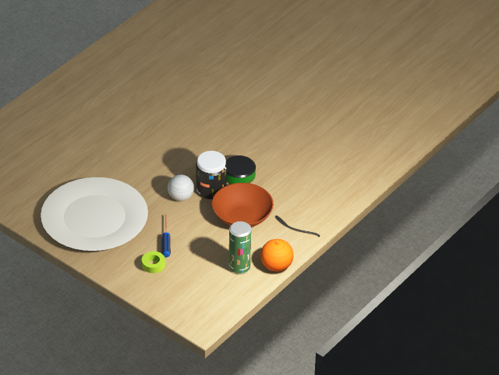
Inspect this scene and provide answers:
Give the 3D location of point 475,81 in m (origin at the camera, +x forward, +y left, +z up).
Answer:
(5.284, -0.616, 0.288)

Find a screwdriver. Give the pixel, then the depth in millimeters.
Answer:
(166,241), 4778 millimeters

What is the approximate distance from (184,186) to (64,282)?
3.696 ft

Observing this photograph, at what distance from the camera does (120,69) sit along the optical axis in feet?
17.384

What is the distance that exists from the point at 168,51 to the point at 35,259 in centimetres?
94.7

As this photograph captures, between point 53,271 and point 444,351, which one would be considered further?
point 53,271

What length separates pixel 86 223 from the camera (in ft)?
15.895

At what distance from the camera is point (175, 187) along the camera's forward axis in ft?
15.982

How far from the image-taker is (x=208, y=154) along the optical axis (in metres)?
4.890

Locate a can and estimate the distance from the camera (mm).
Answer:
(240, 169), 4953 mm

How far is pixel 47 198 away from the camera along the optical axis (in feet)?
16.052

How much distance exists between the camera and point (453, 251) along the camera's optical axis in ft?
14.961

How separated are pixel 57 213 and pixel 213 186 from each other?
39.8 cm

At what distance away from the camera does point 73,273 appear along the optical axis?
15.555 feet

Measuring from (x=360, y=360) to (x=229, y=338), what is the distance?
4.456 ft

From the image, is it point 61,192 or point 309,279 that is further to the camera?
point 309,279

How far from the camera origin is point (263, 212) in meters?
4.867

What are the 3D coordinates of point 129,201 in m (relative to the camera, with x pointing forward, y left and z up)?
(4.895, 0.304, -0.036)

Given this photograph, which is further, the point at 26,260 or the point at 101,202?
the point at 26,260
